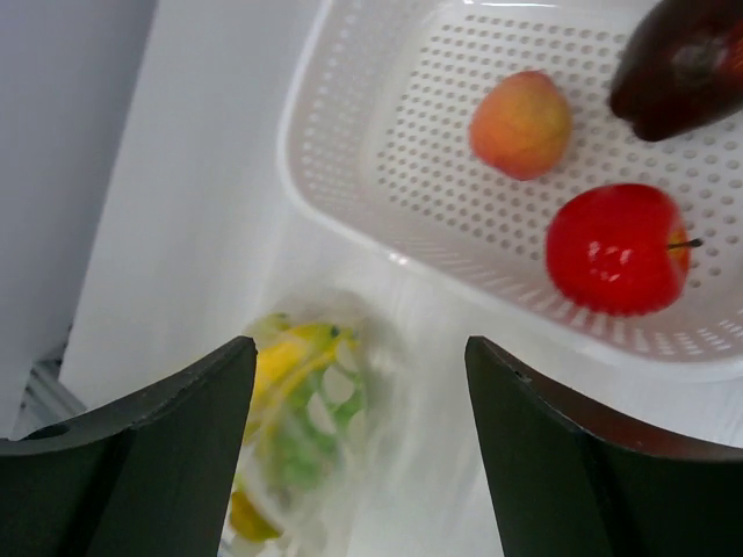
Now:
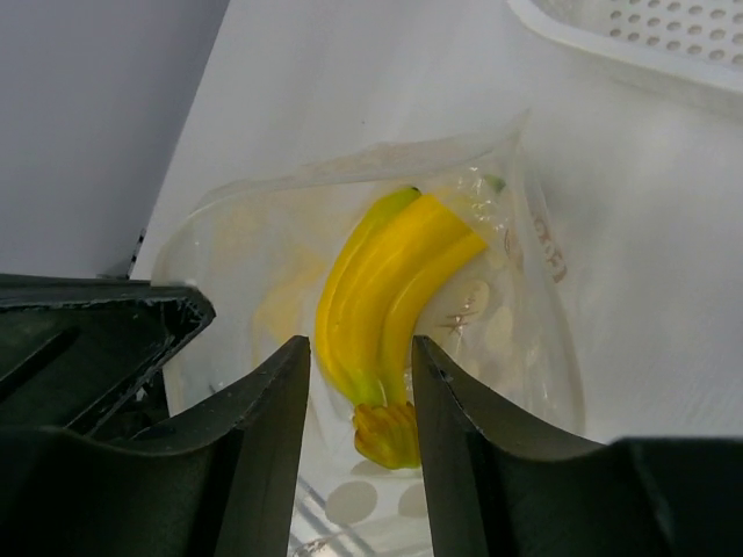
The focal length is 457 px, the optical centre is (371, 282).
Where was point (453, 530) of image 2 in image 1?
on the gripper
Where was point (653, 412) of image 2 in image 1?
[423, 455]
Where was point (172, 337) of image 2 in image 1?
moved
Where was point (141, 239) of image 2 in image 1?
[74, 325]
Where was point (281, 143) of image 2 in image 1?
[174, 250]
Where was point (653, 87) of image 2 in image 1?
[399, 228]
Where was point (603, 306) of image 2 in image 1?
[390, 381]
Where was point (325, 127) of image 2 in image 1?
[205, 239]
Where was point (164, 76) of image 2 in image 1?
[78, 185]
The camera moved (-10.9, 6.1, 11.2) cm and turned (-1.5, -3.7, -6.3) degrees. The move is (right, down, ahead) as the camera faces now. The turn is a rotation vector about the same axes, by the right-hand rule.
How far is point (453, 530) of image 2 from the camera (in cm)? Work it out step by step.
In image 1: it moves with the camera, so can't triangulate
Depth ≈ 8.1 cm
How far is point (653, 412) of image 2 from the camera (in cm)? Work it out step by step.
In image 1: (423, 455)
Lens distortion: small
Without the rotation = (423, 455) rotated by (1.5, 3.7, 6.3) degrees = (434, 449)
Disparity in x = 434 − 653 = -219 px
Pixels from centre = 434 − 371 = 63 px
Depth = (focal length × move right − pixels from centre × move ahead) ÷ disparity = (457 × (-10.9) − 63 × 11.2) ÷ (-219) = (-4981.3 − 705.6) ÷ (-219) = -5686.9 ÷ (-219) = 26.0 cm
